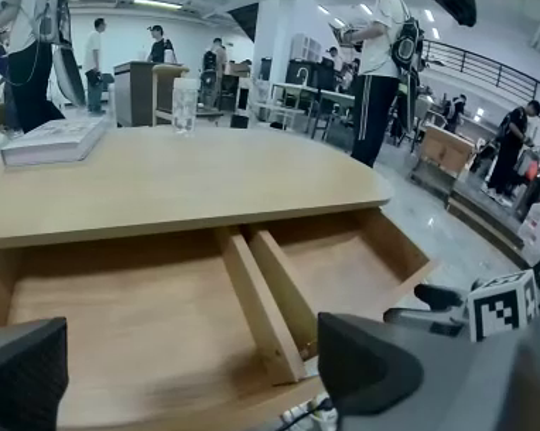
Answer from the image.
How far away does the spot at pixel (310, 346) sit from the point where this was shot? A rough figure will do. Answer in a sentence.
=> The spot at pixel (310, 346) appears at a camera distance of 22 cm.
How far away does the spot at pixel (248, 303) sit from the point where this was shot? A rough figure will do. Answer in a sentence.
=> The spot at pixel (248, 303) appears at a camera distance of 26 cm.
How far away does the spot at pixel (125, 380) sit from the point where this was shot? A rough figure will do. Answer in a sentence.
=> The spot at pixel (125, 380) appears at a camera distance of 15 cm.
How far away does the spot at pixel (224, 33) sit from the point where this was shot? A rough figure will do. Answer in a sentence.
=> The spot at pixel (224, 33) appears at a camera distance of 449 cm.
How far away does the spot at pixel (53, 170) sit from the point where this was shot? A rough figure will do. Answer in a sentence.
=> The spot at pixel (53, 170) appears at a camera distance of 22 cm.
How far away does the spot at pixel (262, 71) sit from the point where this was shot? A rough figure will do. Answer in a sentence.
=> The spot at pixel (262, 71) appears at a camera distance of 435 cm.
